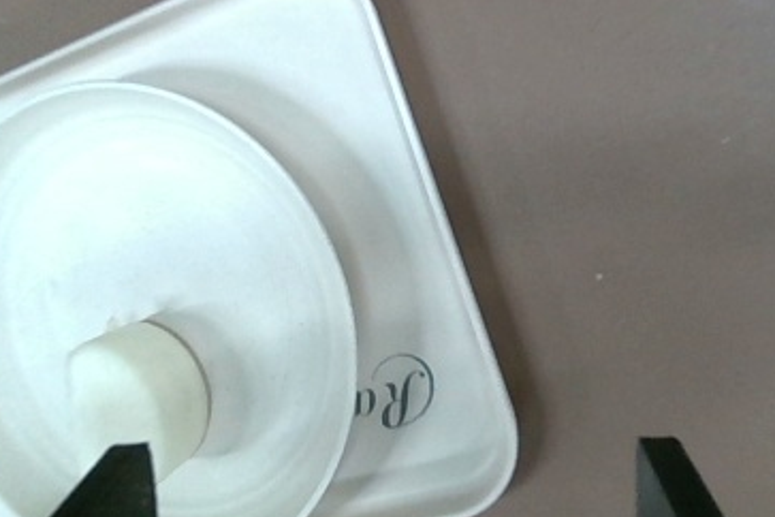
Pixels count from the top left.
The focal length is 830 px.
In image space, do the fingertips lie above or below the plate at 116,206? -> below
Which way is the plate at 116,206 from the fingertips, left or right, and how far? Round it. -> 12 centimeters to the left
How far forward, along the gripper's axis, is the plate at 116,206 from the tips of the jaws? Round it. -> 18 centimeters
